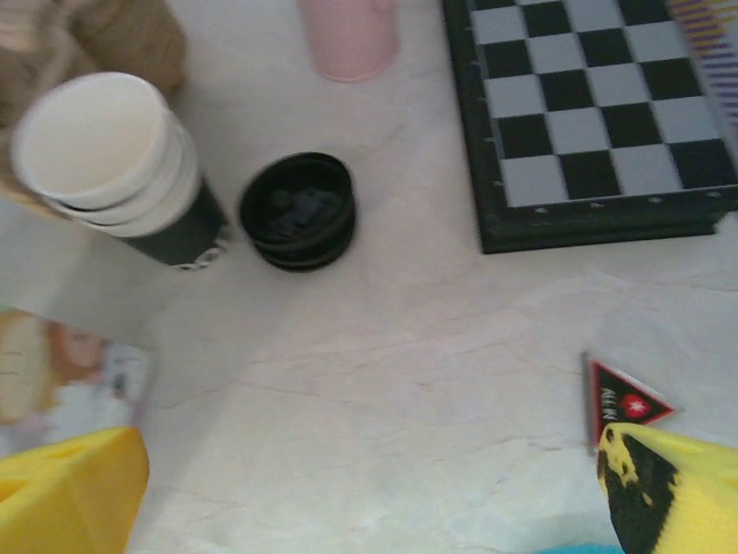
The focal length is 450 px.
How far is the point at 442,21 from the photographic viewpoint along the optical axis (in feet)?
1.498

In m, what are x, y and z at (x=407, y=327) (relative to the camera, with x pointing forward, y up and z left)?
(0.345, -0.037, -0.033)

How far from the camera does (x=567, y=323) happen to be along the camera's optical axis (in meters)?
0.333

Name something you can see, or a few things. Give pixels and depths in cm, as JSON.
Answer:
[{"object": "chessboard", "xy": [601, 105], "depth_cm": 35.0}, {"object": "loose black lid", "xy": [298, 211], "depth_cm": 35.3}]

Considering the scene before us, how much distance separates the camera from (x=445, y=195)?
1.255ft

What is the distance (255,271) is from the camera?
37.5 centimetres

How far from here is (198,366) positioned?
0.350 m

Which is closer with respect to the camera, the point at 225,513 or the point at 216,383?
the point at 225,513

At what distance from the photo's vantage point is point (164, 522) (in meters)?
0.312

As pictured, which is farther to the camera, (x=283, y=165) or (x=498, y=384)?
(x=283, y=165)

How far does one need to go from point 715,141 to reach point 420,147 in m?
0.221

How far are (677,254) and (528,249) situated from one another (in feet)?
0.366

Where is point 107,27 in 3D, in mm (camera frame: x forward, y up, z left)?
(325, 182, 185)

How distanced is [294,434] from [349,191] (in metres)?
0.179

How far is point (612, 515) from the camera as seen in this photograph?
89mm

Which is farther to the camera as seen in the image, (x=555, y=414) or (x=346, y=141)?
(x=346, y=141)

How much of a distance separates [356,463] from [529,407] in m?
0.126

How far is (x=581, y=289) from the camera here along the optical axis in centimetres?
34.1
